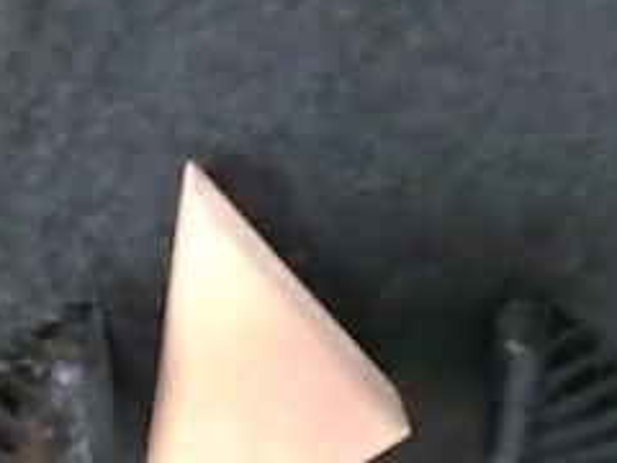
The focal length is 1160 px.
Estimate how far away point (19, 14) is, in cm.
10.2
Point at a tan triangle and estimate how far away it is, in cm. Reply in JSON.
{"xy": [273, 402], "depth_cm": 11.1}
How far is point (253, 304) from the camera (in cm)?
10.8
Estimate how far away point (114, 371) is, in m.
0.119
